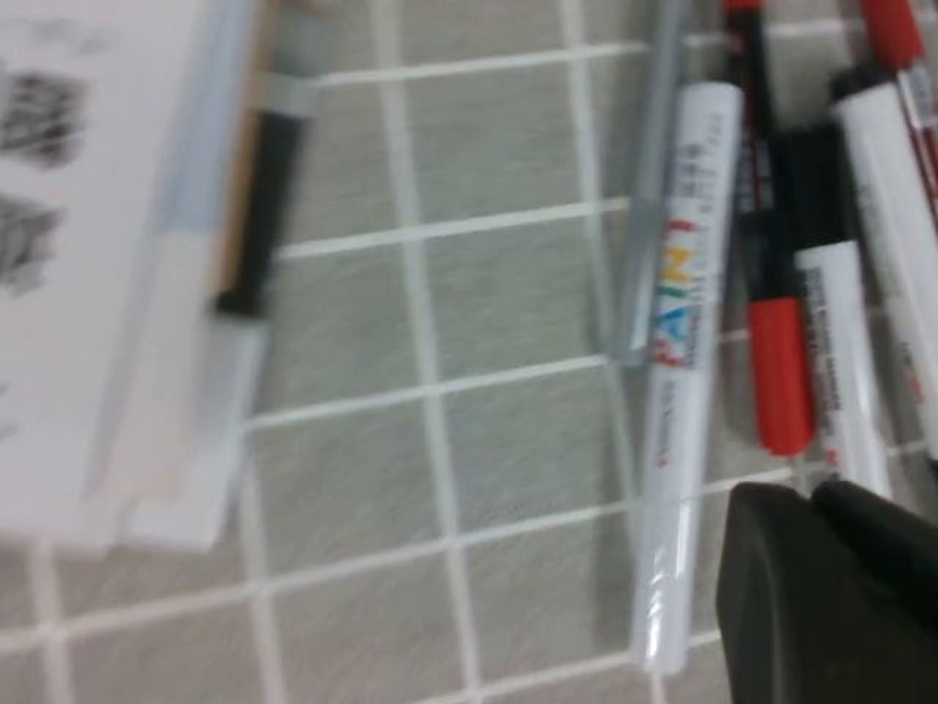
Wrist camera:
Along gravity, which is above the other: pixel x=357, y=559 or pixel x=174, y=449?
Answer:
Pixel x=174, y=449
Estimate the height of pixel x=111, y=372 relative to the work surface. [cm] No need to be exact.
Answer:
Approx. 2 cm
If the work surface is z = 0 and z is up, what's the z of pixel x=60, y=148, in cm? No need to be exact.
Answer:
Approx. 2 cm
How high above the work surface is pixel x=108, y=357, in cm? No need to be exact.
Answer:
Approx. 2 cm
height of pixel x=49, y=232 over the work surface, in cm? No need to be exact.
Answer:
Approx. 2 cm
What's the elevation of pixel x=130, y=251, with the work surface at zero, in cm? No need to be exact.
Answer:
Approx. 2 cm
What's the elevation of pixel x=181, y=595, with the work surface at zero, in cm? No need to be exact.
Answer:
Approx. 0 cm
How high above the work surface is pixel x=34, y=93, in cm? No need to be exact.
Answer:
Approx. 2 cm
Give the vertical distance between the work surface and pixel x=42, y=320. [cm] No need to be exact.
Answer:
Approx. 2 cm
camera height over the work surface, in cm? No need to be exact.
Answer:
Approx. 22 cm
